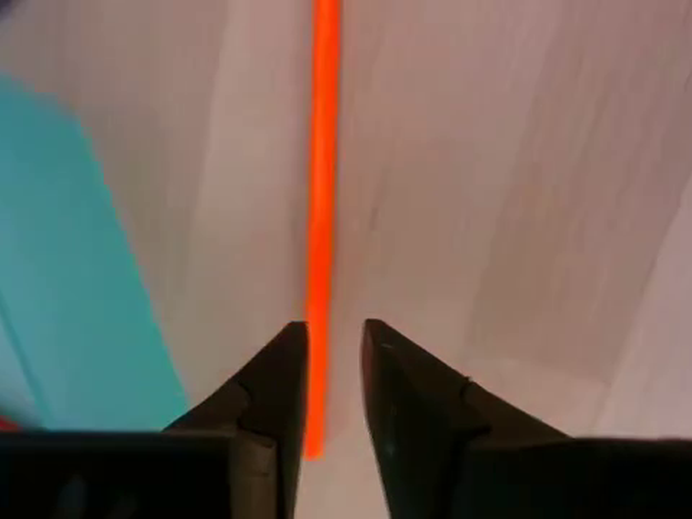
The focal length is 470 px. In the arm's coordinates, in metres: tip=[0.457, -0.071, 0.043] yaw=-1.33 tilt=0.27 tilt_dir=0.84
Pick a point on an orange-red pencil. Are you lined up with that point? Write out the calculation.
Orange-red pencil: at (323, 172)
Where the gripper would land: (346, 303)
Error right in the image ≈ -0.007 m
Error up in the image ≈ 0.043 m
Image right, in the arm's axes = (cos(yaw), sin(yaw)) = (cos(-1.33), sin(-1.33)) = (0.238, -0.971)
Image up, in the arm's axes = (-sin(yaw), cos(yaw)) = (0.971, 0.238)
Move = error right * image right + error up * image up = -0.007 * (0.238, -0.971) + 0.043 * (0.971, 0.238) = (0.040, 0.017) m
Goal = tip + move = (0.457, -0.071) + (0.040, 0.017) = (0.497, -0.054) m
Distance to move = sqrt(0.040^2 + 0.017^2) = 0.043 m
Lined up (within 0.02 m)? 0.043 >= 0.02, so no
